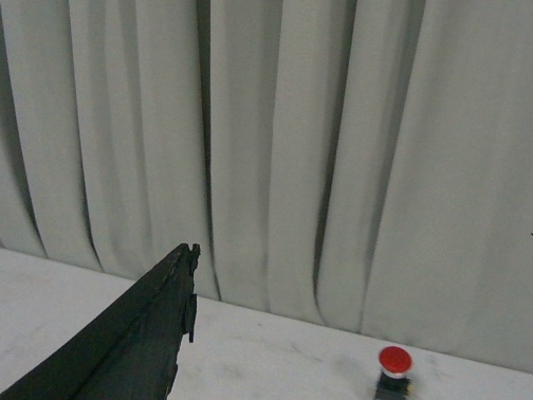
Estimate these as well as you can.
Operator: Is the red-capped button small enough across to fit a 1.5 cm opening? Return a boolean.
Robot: False
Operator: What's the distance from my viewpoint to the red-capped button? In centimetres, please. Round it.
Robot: 48 cm
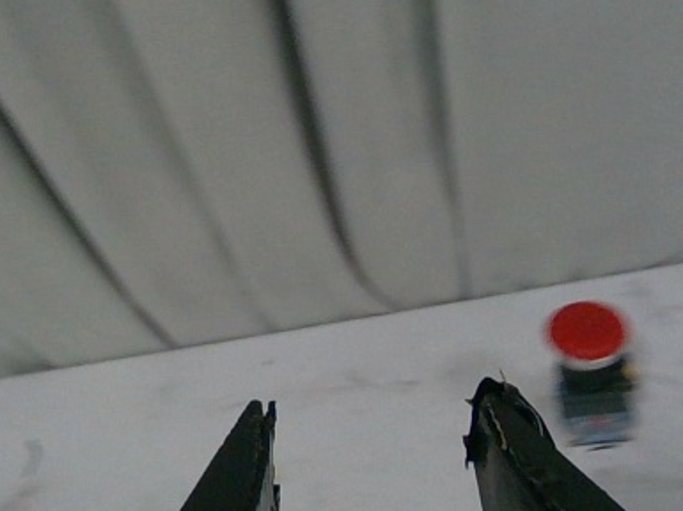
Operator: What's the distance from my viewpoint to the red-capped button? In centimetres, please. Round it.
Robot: 34 cm
